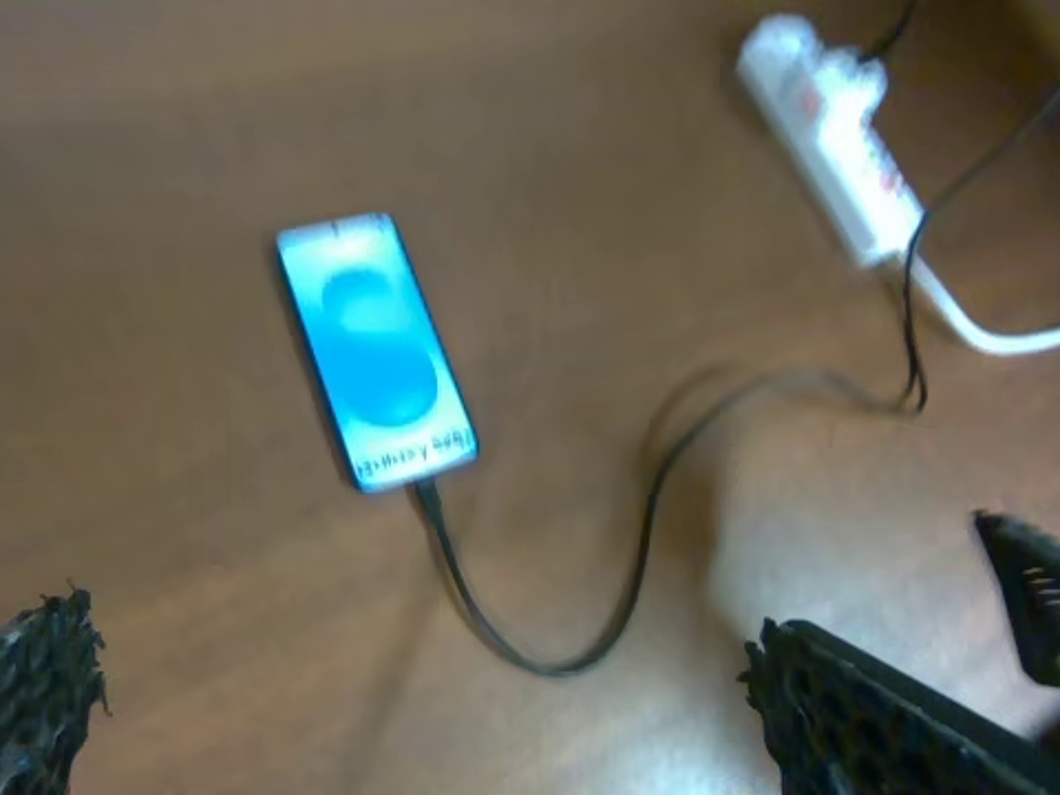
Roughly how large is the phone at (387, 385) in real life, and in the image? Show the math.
Physical size ≈ 16.0 cm
Edge pixels: (327, 225), (422, 477)
Size in pixels = √((422 − 327)² + (477 − 225)²) = 269 px
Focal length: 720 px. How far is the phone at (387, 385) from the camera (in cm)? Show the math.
Distance from the camera = focal length × physical size / size in pixels = 720 × 16.0 / 269 = 42.8 cm
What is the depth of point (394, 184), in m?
0.459
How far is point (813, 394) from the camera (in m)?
0.497
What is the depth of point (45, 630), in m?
0.089
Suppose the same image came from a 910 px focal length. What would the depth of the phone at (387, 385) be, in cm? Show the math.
Distance from the camera = focal length × physical size / size in pixels = 910 × 16.0 / 269 = 54.1 cm
